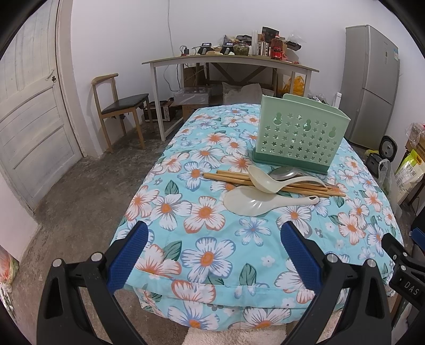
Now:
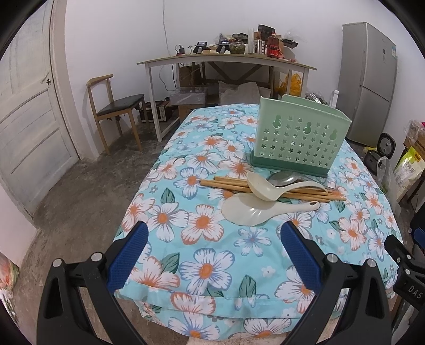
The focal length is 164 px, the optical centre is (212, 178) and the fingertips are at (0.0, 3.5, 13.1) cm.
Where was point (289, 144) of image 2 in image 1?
[290, 141]
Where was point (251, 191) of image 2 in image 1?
[252, 184]
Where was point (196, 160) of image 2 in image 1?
[200, 154]
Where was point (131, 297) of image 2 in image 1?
[132, 284]
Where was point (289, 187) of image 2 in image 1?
[289, 181]
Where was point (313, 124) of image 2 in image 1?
[312, 122]
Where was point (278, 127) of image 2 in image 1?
[279, 124]
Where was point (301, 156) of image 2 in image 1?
[301, 153]
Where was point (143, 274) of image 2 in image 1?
[145, 261]
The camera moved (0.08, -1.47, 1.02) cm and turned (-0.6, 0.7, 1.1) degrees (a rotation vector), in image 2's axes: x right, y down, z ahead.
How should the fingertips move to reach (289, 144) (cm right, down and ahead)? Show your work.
In image 1: (290, 141)
Lens distortion: too large to triangulate
Depth by eye: about 28.3 cm
Right of the camera: about 14.8 cm
Down from the camera: about -6.6 cm
Offset = (right, down, depth) - fingertips = (14.8, -6.6, 28.3) - (0.0, 3.5, 13.1) = (14.8, -10.1, 15.2) cm
Between the fingers? no
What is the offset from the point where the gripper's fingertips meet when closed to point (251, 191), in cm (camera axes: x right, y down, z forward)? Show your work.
In image 1: (252, 184)
Lens distortion: small
Without the rotation = (252, 184) rotated by (0.6, -0.7, -1.1) degrees = (250, 182)
Parallax in y = 182 - 191 = -9 px, too small to triangulate
Depth by eye: about 26.4 cm
Right of the camera: about 6.4 cm
Down from the camera: about 2.2 cm
Offset = (right, down, depth) - fingertips = (6.4, 2.2, 26.4) - (0.0, 3.5, 13.1) = (6.4, -1.3, 13.3) cm
Between the fingers? no
